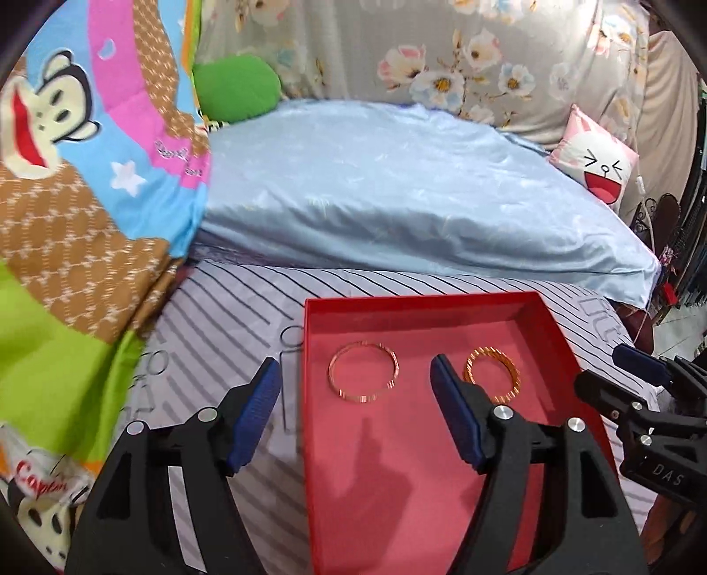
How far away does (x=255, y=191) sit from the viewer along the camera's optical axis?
355 mm

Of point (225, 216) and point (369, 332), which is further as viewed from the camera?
point (225, 216)

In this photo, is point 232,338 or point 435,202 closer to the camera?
point 232,338

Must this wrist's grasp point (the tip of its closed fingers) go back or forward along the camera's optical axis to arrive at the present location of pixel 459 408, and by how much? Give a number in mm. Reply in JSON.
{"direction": "back", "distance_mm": 50}

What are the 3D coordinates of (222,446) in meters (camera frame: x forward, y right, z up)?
(0.062, -0.038, -0.046)

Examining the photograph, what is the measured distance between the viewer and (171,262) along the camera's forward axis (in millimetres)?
301

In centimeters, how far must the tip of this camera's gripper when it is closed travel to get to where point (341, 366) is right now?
10.4

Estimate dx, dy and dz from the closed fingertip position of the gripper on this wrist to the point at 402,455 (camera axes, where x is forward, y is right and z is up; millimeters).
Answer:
(46, 37, -93)

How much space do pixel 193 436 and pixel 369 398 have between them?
0.547ft

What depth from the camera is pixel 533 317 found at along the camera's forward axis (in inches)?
9.75

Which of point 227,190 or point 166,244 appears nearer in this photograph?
point 166,244

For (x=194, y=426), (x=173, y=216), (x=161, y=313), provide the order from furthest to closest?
(x=173, y=216)
(x=161, y=313)
(x=194, y=426)

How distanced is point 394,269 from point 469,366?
20.3 cm

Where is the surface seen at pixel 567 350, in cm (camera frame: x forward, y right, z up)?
(19.5, 20.3, -6.0)

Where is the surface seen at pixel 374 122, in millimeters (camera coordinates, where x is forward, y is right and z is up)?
(726, 64, 507)

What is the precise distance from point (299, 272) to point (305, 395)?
17.1 centimetres

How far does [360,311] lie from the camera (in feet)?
0.760

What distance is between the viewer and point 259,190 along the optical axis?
35.7 cm

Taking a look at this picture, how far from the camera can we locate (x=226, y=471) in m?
0.058

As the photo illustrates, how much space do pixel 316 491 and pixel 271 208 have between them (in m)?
0.326

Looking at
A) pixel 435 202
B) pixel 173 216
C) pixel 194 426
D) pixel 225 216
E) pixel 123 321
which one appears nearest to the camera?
pixel 194 426

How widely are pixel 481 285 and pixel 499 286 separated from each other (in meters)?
0.027

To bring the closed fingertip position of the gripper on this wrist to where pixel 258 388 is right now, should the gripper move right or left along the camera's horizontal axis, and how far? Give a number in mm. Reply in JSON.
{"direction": "left", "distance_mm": 35}

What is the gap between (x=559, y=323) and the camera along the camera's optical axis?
0.276 m

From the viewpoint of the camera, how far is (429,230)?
372 mm

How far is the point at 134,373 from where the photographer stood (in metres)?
0.197

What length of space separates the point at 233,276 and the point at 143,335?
0.130m
